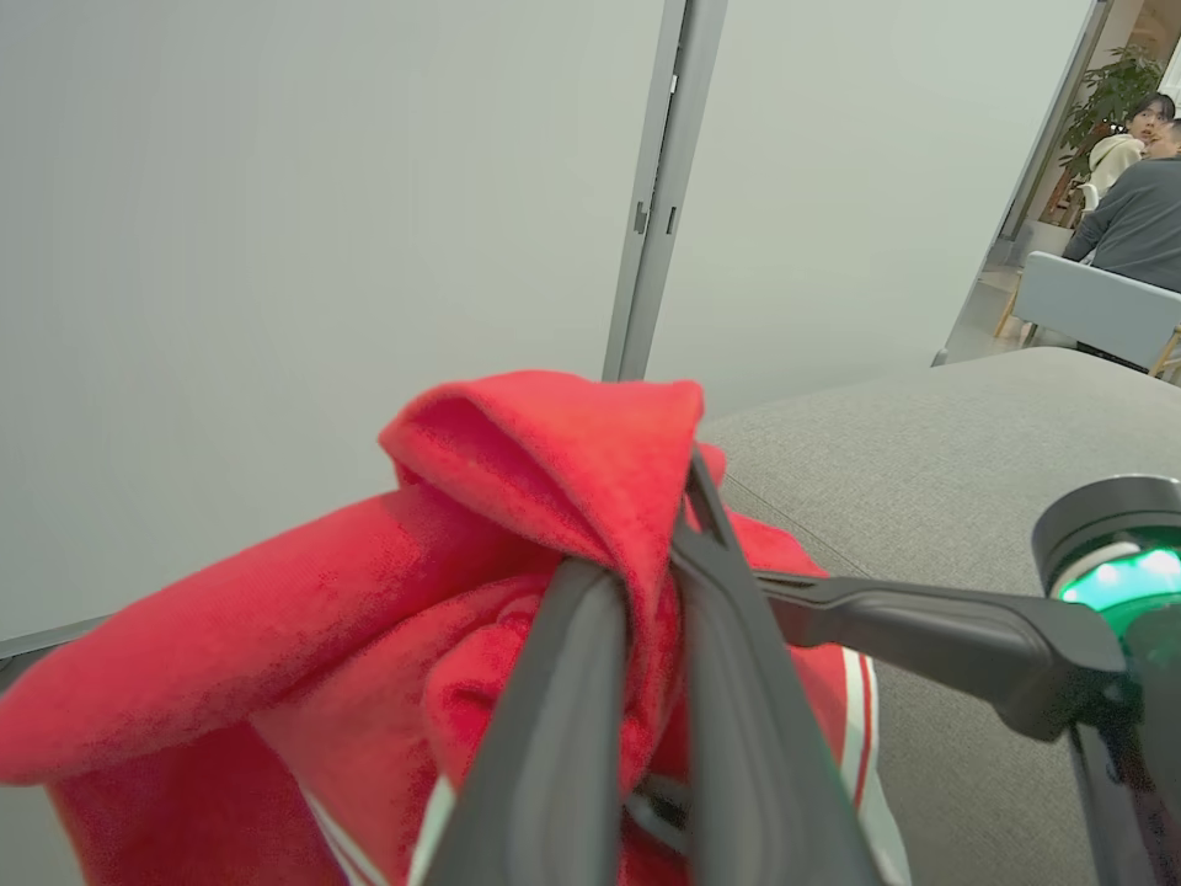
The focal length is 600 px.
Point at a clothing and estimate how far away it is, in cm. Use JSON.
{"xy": [1160, 229], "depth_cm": 227.5}
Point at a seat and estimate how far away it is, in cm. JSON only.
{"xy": [1122, 315], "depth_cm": 237.3}
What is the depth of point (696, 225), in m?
0.793
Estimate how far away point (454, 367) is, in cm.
66.9
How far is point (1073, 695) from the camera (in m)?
0.108
